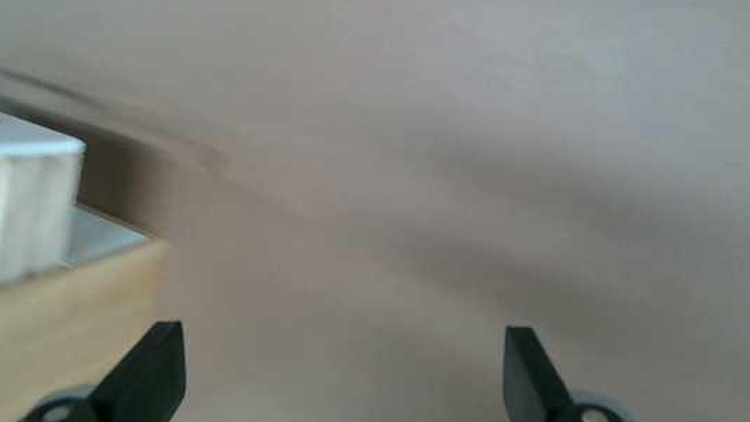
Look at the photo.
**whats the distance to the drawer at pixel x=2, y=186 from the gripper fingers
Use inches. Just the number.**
13.9

